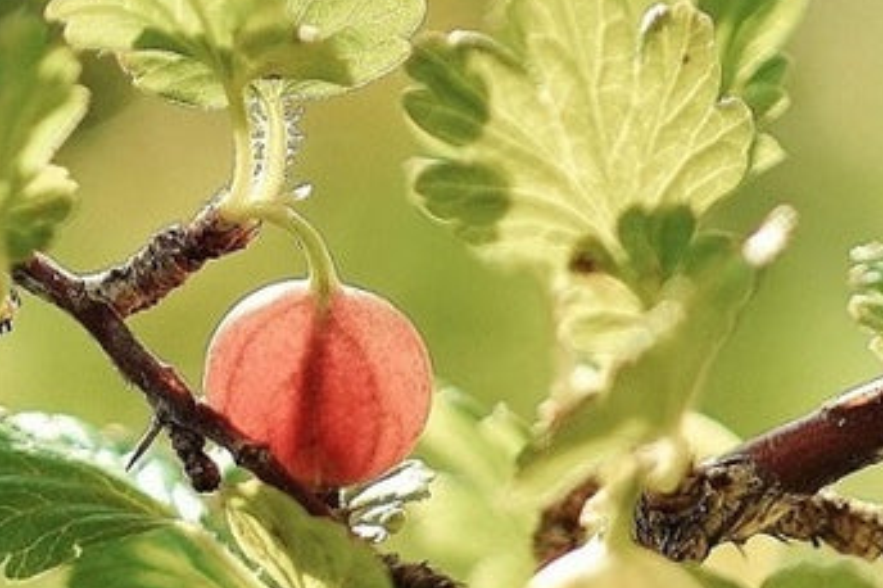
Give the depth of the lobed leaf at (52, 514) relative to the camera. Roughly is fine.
approximately 23 cm
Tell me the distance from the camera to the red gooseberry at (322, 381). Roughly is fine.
approximately 22 cm
